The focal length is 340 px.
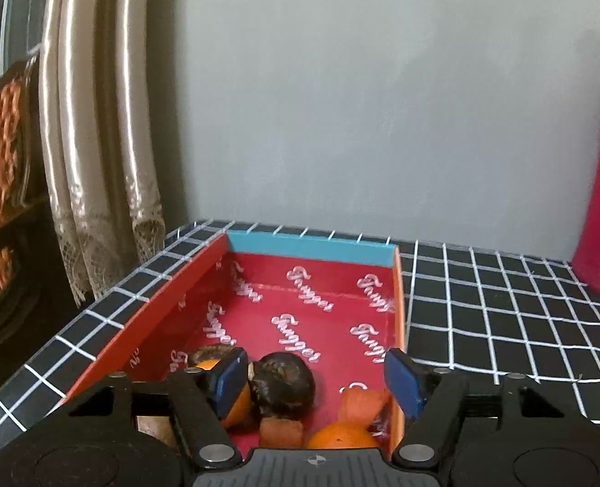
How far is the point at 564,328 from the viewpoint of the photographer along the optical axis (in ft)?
0.841

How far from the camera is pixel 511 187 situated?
0.407 metres

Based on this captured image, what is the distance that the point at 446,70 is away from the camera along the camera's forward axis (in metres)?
0.384

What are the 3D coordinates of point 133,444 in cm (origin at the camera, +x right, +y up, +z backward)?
(-3.6, -4.1, -5.5)

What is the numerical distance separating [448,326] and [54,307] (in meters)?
0.698

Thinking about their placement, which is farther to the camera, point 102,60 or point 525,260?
point 102,60

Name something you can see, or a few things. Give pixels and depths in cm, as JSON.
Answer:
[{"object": "red box", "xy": [158, 305], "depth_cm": 22.5}, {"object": "black grid-pattern tablecloth", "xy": [522, 323], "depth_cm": 27.2}, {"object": "dark round fruit", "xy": [283, 384], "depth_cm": 18.5}]

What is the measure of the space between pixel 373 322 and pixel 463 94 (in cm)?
33.1

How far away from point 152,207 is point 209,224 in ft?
0.387

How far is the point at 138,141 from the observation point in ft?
1.610

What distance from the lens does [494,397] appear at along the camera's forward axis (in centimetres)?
7.5

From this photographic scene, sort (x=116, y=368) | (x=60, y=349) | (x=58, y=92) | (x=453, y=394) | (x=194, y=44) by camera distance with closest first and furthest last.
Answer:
(x=453, y=394) < (x=116, y=368) < (x=60, y=349) < (x=58, y=92) < (x=194, y=44)

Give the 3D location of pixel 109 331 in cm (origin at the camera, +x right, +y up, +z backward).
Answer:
(-18.0, -7.8, -27.3)

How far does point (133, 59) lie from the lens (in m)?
0.435

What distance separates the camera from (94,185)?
1.539 ft

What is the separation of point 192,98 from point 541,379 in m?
0.606

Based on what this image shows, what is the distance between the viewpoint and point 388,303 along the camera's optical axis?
0.305 meters

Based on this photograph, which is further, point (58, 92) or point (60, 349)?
point (58, 92)
